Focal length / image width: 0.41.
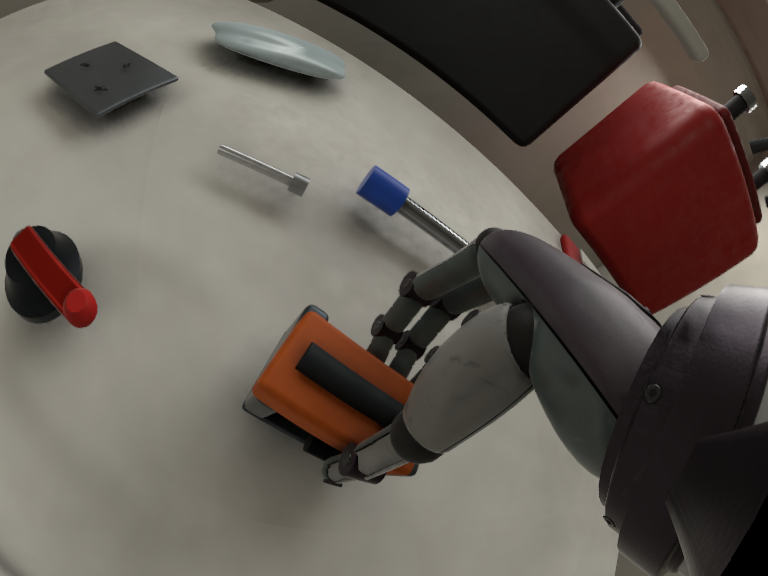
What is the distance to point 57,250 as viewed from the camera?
0.399ft

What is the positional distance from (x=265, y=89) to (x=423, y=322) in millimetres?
455

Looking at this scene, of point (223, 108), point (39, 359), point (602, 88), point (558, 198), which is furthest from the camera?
point (558, 198)

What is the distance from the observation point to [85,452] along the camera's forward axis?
0.124m

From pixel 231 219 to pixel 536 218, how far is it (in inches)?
30.18

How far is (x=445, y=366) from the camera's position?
0.087m

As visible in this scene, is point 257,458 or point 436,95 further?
point 436,95

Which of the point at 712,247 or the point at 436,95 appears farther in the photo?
the point at 436,95

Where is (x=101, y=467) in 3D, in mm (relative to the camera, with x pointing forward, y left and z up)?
(126, 194, -124)

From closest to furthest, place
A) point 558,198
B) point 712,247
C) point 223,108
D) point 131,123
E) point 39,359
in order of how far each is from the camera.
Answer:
point 39,359 < point 131,123 < point 223,108 < point 712,247 < point 558,198

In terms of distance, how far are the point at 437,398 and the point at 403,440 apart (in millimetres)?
24

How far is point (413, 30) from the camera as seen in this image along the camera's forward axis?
2.864ft

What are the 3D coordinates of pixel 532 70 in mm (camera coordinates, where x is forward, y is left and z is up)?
(846, -533, 781)

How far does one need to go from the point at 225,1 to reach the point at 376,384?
0.997m

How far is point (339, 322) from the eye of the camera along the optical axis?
0.969 ft

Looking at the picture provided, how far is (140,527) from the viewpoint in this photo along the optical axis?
0.122m

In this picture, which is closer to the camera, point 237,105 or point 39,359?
point 39,359

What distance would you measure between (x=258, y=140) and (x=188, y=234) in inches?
6.80

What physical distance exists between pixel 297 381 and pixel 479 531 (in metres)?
0.294

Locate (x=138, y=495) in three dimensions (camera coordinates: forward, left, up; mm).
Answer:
(134, 169, -143)

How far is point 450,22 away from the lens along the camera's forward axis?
32.04 inches

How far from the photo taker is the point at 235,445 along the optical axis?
0.635 ft

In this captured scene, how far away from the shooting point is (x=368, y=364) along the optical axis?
0.519ft
